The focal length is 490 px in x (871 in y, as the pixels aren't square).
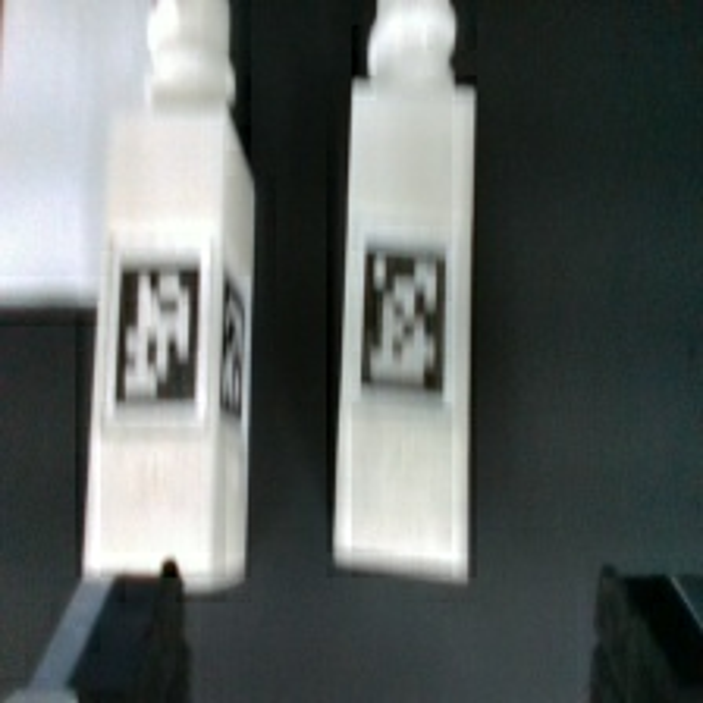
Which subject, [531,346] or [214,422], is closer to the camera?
[214,422]

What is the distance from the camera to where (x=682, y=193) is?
0.493ft

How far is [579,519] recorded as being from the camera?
0.467ft

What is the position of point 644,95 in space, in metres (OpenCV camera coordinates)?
(0.089, -0.043, 0.153)

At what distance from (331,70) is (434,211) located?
0.176 feet

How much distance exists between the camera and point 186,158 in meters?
0.12

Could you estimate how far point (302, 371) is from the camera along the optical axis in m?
0.15

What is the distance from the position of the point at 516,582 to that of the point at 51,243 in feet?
0.49

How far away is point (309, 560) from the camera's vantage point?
14.3 centimetres

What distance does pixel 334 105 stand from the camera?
0.506ft

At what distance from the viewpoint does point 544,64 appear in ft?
0.51

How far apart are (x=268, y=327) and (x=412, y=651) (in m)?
0.07

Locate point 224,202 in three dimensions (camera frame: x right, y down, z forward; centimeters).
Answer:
(-3.1, -1.9, 11.7)

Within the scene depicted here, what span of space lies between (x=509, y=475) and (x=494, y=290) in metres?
0.03

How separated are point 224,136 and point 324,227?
0.04 meters

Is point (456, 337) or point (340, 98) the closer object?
point (456, 337)

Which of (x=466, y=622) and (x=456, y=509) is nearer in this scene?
(x=456, y=509)

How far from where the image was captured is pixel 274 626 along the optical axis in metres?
0.14

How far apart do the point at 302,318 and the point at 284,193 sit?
23 millimetres

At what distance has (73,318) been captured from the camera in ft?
0.49

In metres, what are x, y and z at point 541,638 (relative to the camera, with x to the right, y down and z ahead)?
(0.052, 0.046, 0.139)
